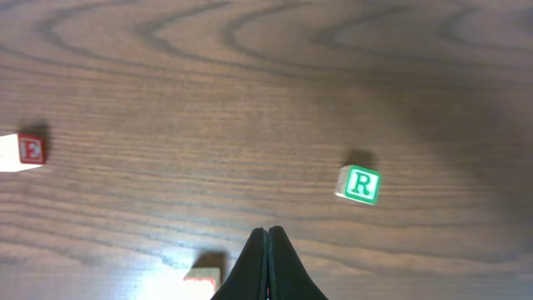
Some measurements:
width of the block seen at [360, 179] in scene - 4 centimetres
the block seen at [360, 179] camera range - 24 centimetres
